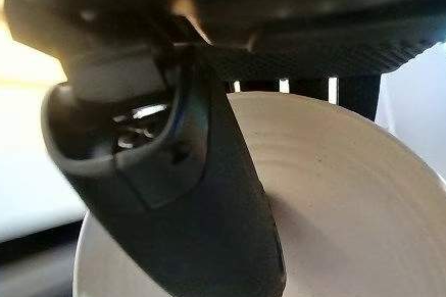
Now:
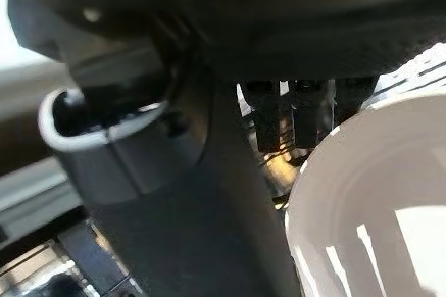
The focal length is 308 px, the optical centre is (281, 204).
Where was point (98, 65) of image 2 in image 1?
on the gripper
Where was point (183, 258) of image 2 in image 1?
on the gripper
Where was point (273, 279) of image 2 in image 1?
on the gripper
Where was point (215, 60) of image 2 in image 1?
on the gripper
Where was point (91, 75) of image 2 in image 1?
on the gripper
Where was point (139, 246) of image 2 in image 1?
on the gripper
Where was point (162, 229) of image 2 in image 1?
on the gripper
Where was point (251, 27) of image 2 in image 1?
on the gripper
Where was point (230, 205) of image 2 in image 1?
on the gripper
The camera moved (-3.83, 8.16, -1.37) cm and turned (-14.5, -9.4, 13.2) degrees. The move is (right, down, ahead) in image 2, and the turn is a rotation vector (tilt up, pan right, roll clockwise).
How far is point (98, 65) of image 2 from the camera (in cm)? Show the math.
Same point in image 1: it moves with the camera, so can't triangulate
Estimated depth ≈ 4.7 cm
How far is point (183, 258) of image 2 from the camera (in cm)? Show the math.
Same point in image 1: it moves with the camera, so can't triangulate
Estimated depth ≈ 6.2 cm
